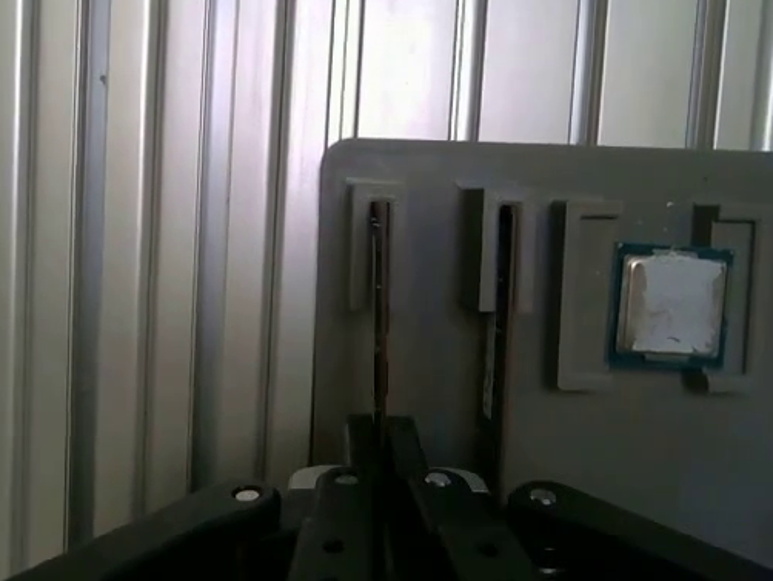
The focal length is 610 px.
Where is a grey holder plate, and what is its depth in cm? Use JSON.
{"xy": [706, 450], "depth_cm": 19.4}
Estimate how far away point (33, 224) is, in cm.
19.2
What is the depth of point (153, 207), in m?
0.193
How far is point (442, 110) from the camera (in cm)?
19.3
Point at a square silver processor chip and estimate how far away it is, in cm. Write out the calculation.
Location: (670, 299)
Endpoints: (667, 357), (676, 252)
Span in pixels = sqrt((676 - 667)^2 + (357 - 252)^2) = 105 px
Real span: about 3.1 cm
Depth = focal length * real span / span in pixels = 610 * 3.1 / 105 = 18.0 cm
